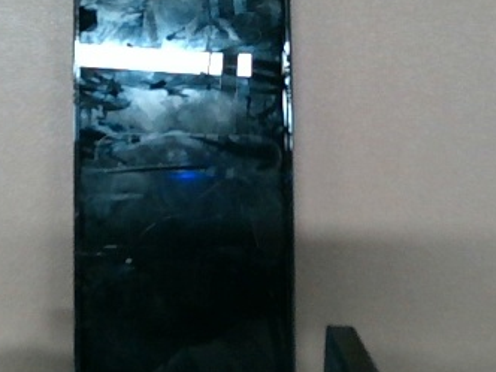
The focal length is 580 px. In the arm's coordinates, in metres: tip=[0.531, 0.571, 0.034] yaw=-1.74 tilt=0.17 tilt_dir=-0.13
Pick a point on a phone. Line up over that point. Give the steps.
Phone: at (183, 26)
Spot straight below the gripper: (163, 321)
Offset right in the picture ≈ 0.007 m
Offset up in the picture ≈ 0.094 m
Picture right, in the arm's axes = (cos(yaw), sin(yaw)) = (cos(-1.74), sin(-1.74)) = (-0.168, -0.986)
Picture up, in the arm's axes = (-sin(yaw), cos(yaw)) = (0.986, -0.168)
Move = offset right × picture right + offset up × picture up = 0.007 × (-0.168, -0.986) + 0.094 × (0.986, -0.168) = (0.092, -0.023) m
Target = tip + move = (0.531, 0.571) + (0.092, -0.023) = (0.623, 0.548) m
Length of the move = √(0.092² + (-0.023)²) = 0.095 m
Lined up before moving (within 0.02 m)? 0.095 ≥ 0.02, so no
